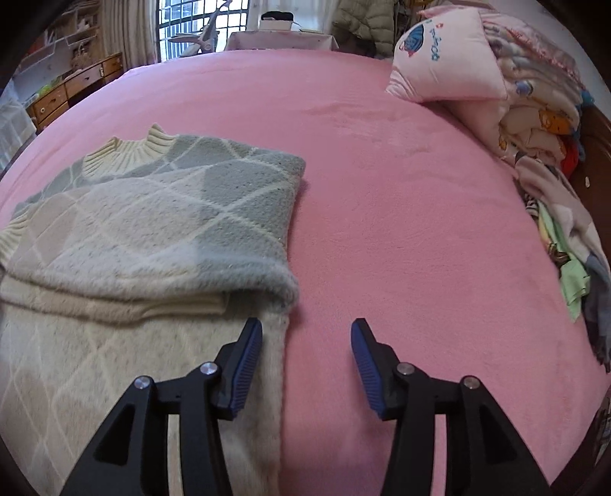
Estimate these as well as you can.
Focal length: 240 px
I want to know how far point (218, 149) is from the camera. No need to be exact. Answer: The distance between the camera and point (218, 149) comes out to 227 mm.
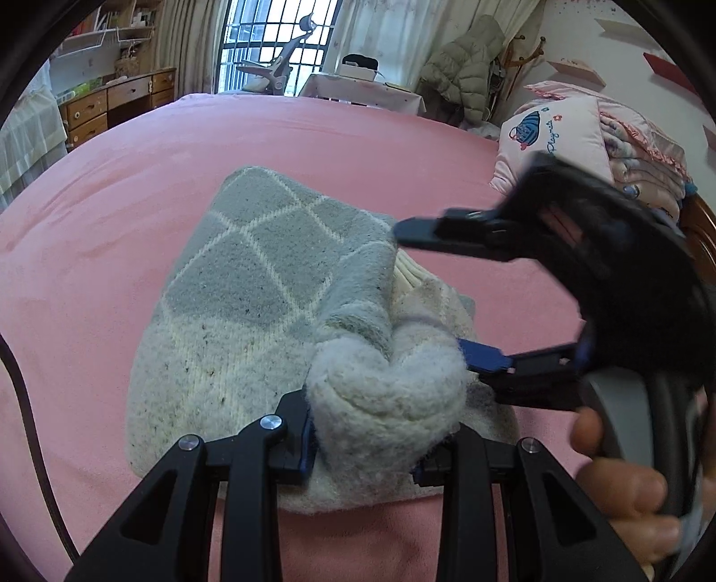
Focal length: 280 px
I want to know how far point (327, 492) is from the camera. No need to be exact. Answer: The distance between the camera and point (327, 492) comes out to 76 mm.
